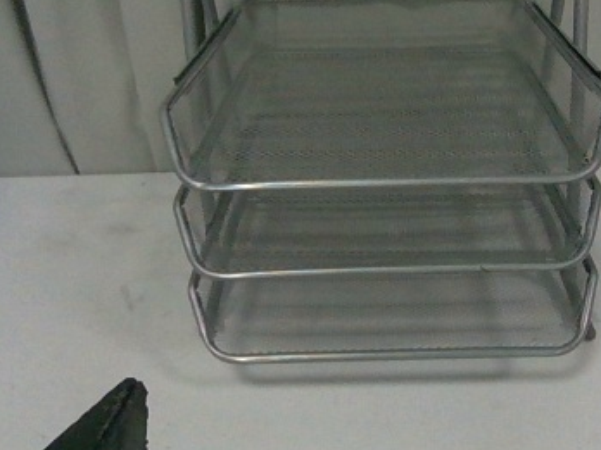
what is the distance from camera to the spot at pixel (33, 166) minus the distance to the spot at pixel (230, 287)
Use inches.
7.3
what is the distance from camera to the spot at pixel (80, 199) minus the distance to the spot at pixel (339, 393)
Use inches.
9.8
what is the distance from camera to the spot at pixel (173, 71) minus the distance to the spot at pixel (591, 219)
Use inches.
10.1
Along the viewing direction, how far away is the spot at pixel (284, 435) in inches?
17.0
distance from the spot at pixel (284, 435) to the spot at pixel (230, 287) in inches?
6.4
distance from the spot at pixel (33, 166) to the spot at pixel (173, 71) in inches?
7.9
